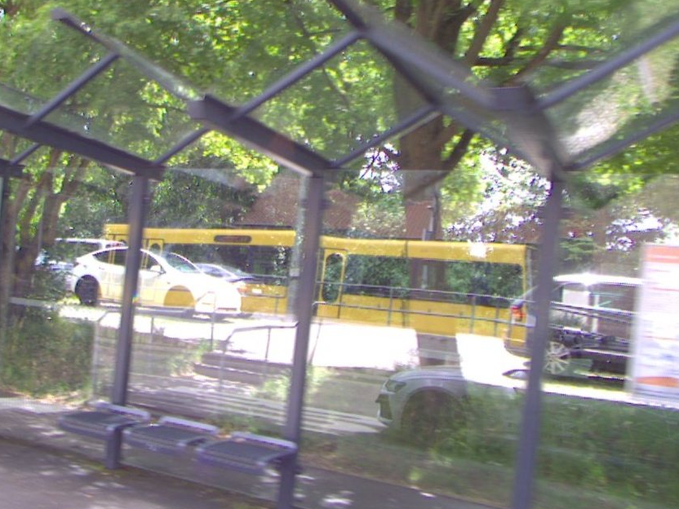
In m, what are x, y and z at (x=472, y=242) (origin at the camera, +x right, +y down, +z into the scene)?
(4.53, -0.35, 29.62)

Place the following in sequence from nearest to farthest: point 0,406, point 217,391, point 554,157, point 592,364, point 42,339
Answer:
point 554,157, point 0,406, point 217,391, point 42,339, point 592,364

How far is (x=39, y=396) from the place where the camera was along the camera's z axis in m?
9.15

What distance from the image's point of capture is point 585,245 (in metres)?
25.1

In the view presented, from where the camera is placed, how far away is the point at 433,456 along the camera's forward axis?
7948mm

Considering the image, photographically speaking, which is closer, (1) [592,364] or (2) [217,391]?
(2) [217,391]

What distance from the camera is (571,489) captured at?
7488mm

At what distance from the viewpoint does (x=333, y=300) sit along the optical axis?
2880 centimetres

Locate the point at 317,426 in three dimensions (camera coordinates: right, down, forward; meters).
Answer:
(-0.26, 1.81, 8.78)

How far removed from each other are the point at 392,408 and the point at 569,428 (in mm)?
1795

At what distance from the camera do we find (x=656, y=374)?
4.66 meters

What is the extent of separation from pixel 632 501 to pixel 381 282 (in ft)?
69.7

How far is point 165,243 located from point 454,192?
25.7 meters

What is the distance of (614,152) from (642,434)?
462 cm

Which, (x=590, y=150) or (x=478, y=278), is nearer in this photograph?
(x=590, y=150)

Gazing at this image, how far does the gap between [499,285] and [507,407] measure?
67.1 ft

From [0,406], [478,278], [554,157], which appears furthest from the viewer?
[478,278]

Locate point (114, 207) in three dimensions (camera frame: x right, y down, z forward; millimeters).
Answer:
(-10907, -2243, 38137)

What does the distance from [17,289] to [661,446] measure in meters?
9.11

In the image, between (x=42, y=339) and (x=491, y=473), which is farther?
(x=42, y=339)

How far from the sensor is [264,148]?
4697mm

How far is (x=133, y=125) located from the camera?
8028mm

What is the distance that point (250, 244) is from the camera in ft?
104
